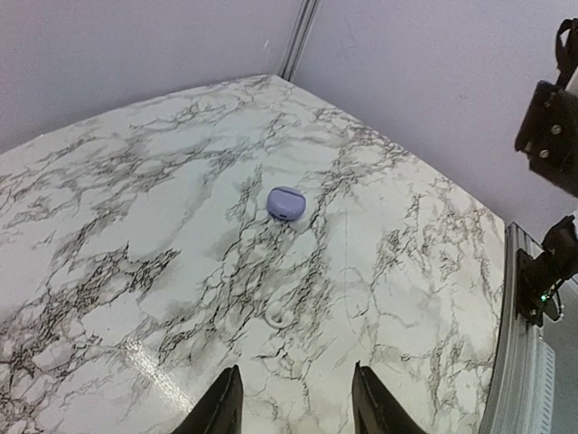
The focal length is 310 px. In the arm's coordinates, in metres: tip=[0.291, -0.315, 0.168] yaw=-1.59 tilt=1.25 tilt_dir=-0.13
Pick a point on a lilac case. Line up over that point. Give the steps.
Lilac case: at (286, 202)
Going straight down, the gripper lands at: (235, 430)
Error right in the image ~ 0.032 m
Error up in the image ~ 0.257 m
Image right, in the arm's axes = (cos(yaw), sin(yaw)) = (cos(-1.59), sin(-1.59)) = (-0.019, -1.000)
Image up, in the arm's axes = (-sin(yaw), cos(yaw)) = (1.000, -0.019)
Move = error right * image right + error up * image up = 0.032 * (-0.019, -1.000) + 0.257 * (1.000, -0.019) = (0.256, -0.037) m
New position = tip + move = (0.291, -0.315) + (0.256, -0.037) = (0.547, -0.352) m
Length of the move = sqrt(0.256**2 + (-0.037)**2) = 0.259 m
Already lined up (within 0.02 m)? 0.259 >= 0.02, so no
